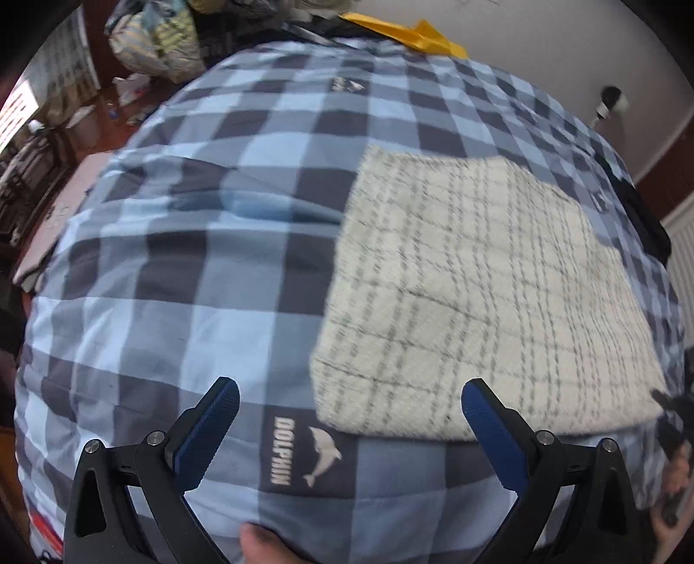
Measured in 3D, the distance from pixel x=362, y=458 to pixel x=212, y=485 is 12 centimeters.
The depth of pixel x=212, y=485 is 15 centimeters.
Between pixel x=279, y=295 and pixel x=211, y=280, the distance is 6 centimeters.
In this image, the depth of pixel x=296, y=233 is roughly 23 centimeters.
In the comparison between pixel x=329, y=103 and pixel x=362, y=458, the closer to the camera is pixel x=362, y=458.
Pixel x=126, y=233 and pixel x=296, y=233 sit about 19 centimeters from each other.
